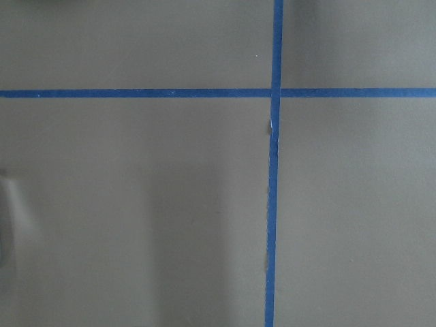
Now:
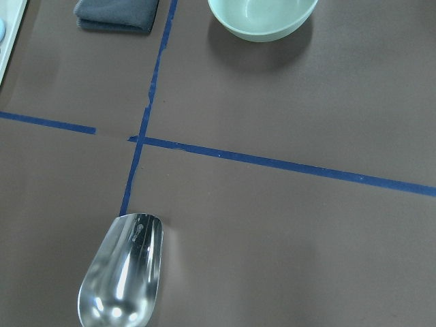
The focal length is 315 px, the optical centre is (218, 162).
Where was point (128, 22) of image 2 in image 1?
out of view
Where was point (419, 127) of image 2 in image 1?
[218, 30]
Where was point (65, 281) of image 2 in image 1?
out of view
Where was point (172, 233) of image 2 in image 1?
[10, 183]
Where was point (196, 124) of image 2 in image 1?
[9, 67]
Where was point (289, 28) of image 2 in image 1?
out of view
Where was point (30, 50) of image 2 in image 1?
out of view
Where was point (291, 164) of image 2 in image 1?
[108, 90]
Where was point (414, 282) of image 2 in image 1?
[232, 179]
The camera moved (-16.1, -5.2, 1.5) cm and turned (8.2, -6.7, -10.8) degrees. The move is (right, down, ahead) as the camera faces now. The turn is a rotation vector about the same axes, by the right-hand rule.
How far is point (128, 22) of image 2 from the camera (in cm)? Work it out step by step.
In image 1: out of view, so can't triangulate
Depth ≈ 44.1 cm
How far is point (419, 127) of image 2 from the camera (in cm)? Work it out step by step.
In image 1: (218, 30)
Lens distortion: small
Without the rotation = (218, 30) rotated by (-8.2, 6.7, 10.8) degrees = (274, 85)
Disparity in x = 274 − 419 = -145 px
Pixels from centre = 274 − 218 = 56 px
Depth = (focal length × move right − pixels from centre × move ahead) ÷ disparity = (315 × (-16.1) − 56 × 1.5) ÷ (-145) = (-5071.5 − 84) ÷ (-145) = -5155.5 ÷ (-145) = 35.6 cm
